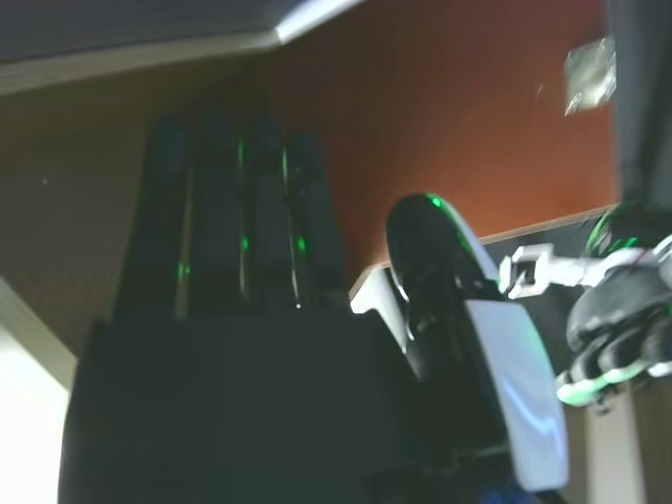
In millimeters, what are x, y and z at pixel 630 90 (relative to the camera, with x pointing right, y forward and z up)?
(552, 592, 339)

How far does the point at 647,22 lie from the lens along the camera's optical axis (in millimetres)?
541

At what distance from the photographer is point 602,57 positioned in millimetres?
237

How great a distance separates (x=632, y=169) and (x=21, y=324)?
36.76 inches

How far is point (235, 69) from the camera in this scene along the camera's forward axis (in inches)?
11.98

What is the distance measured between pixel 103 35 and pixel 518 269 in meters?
0.432

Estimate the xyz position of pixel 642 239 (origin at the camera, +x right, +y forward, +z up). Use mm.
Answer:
(325, 341, 33)

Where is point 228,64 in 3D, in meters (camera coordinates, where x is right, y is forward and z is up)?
(-0.099, 0.297, 0.187)

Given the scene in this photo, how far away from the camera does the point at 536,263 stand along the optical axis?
381mm

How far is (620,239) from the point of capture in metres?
0.352

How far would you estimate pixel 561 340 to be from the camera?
35.34 inches

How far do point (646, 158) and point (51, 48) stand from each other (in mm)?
915

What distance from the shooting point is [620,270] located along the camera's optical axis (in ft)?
1.064

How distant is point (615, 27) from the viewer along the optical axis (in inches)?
21.98

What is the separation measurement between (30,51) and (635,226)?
546 millimetres

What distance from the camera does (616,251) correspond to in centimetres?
34.8
